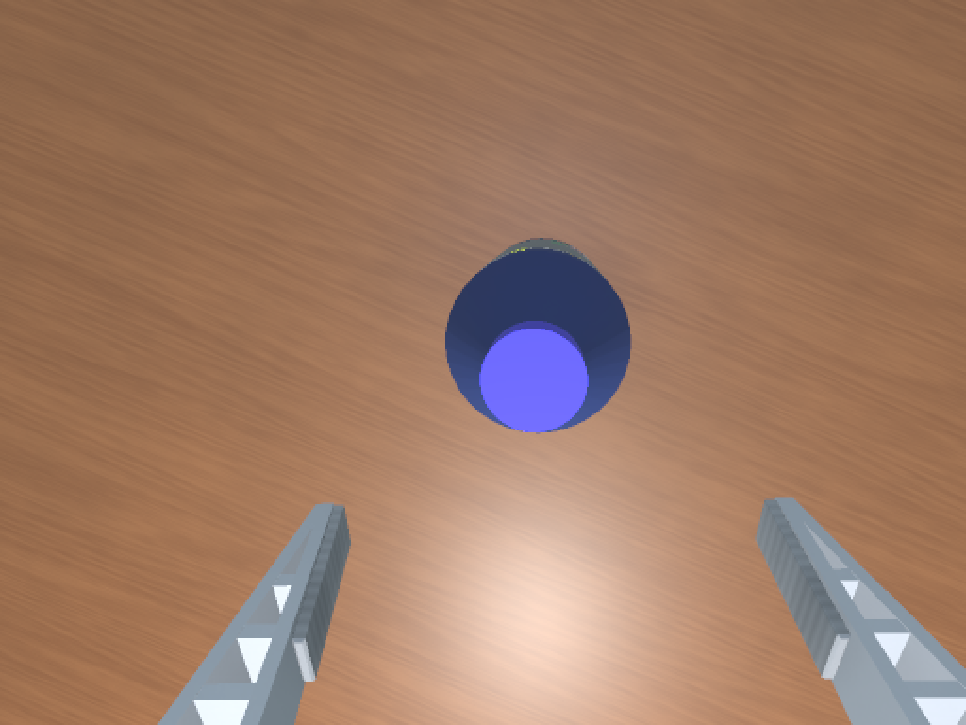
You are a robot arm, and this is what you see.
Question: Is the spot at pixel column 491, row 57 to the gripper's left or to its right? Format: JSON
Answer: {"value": "left"}

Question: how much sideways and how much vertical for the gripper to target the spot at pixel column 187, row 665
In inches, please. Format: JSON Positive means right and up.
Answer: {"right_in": -8.3, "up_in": -11.2}

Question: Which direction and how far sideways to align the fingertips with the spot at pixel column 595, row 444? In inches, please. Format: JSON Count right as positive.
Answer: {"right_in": 1.8}

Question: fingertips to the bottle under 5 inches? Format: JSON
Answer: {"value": true}

